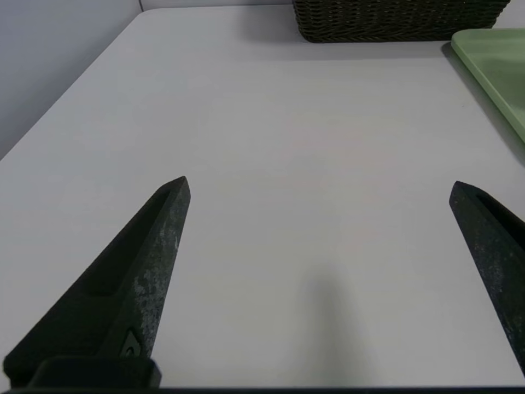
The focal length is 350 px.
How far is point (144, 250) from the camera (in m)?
0.09
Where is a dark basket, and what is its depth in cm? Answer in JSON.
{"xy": [334, 21], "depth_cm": 41.1}
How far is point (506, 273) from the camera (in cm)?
9.1
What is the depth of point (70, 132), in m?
0.31
